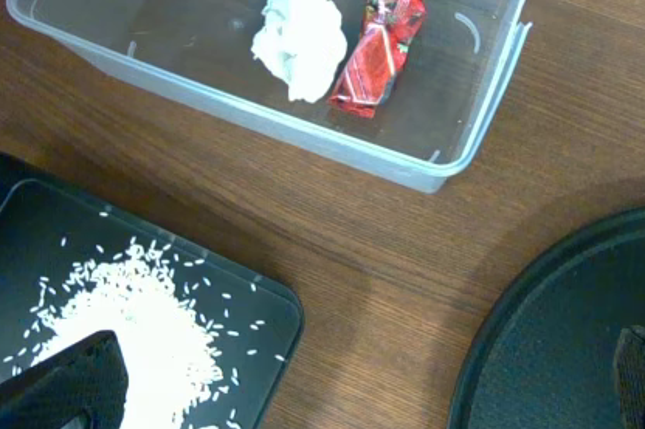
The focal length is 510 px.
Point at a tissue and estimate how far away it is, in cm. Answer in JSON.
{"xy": [298, 44], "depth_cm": 37.3}
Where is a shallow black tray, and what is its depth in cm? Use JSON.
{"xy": [8, 214], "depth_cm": 38.1}
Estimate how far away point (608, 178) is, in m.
0.377
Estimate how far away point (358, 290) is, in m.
0.360
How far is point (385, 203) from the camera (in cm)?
37.7
